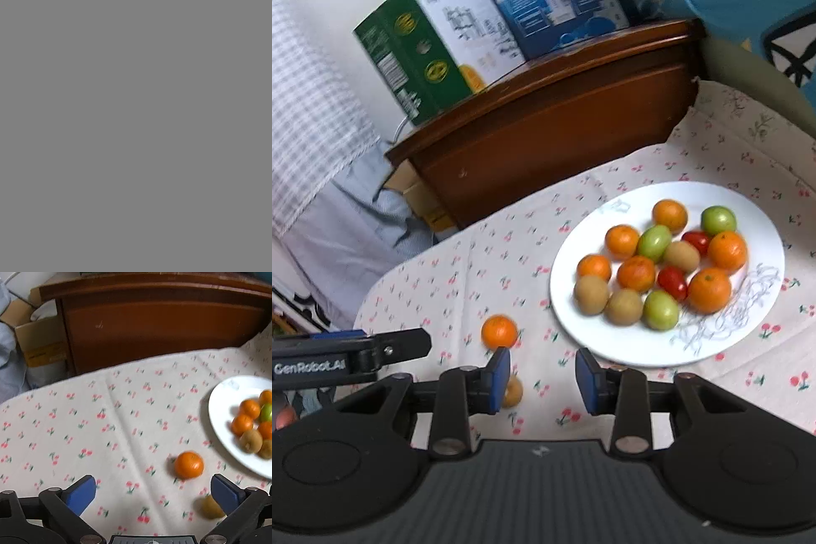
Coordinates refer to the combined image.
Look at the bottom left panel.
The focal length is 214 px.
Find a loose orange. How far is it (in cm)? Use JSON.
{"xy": [188, 465], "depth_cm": 23.0}
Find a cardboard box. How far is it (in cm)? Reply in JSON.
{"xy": [41, 343], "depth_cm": 45.6}
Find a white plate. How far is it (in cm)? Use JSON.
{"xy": [225, 400], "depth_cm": 31.9}
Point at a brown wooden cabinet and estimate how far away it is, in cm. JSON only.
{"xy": [161, 317], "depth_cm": 36.8}
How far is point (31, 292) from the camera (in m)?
0.550
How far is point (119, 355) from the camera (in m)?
0.414
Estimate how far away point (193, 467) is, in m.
0.230
